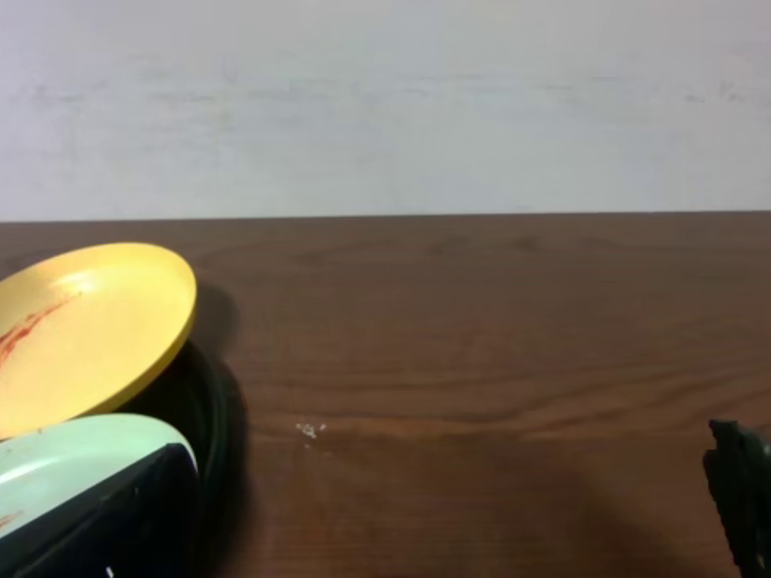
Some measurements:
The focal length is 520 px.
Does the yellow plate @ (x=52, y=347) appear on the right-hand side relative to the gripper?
no
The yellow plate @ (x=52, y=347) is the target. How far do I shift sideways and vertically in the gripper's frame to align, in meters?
0.277 m to the left / 0.121 m down
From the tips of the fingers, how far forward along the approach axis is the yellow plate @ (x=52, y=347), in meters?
~0.242 m
